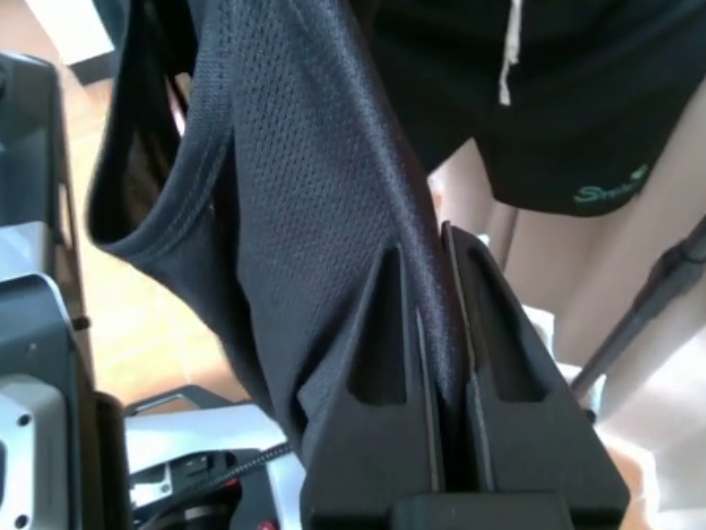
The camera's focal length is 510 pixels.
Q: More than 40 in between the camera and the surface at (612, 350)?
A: no
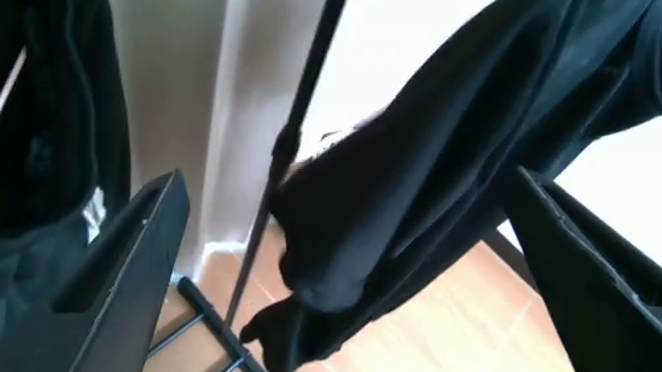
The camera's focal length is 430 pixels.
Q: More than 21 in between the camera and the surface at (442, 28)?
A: yes
